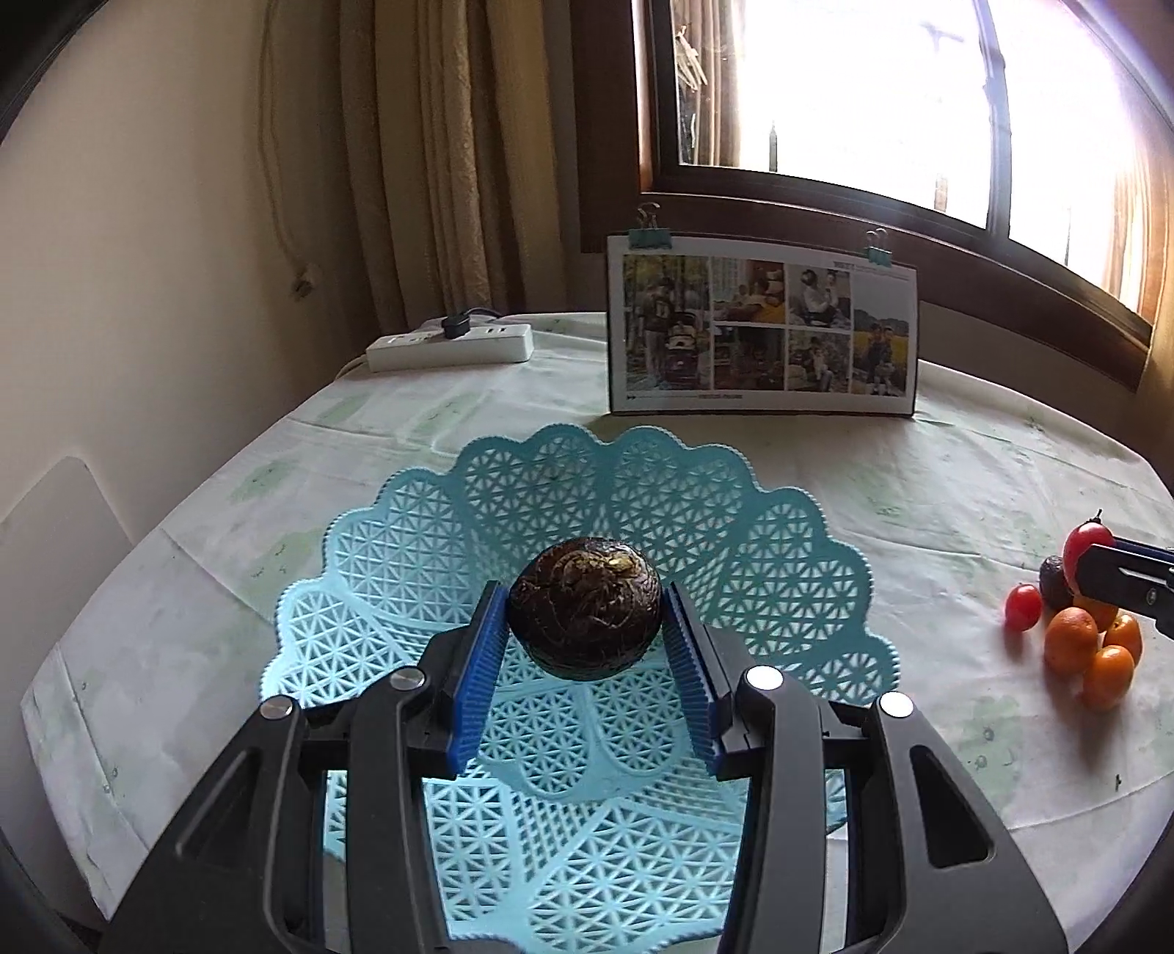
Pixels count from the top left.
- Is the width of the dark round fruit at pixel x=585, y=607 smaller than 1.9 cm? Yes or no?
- no
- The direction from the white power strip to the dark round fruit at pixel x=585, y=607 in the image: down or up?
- down
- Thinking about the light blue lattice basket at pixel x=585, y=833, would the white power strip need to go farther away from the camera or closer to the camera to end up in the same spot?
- closer
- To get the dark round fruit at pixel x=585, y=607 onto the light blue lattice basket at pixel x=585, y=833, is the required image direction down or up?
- down
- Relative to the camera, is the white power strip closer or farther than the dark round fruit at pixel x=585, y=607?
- farther
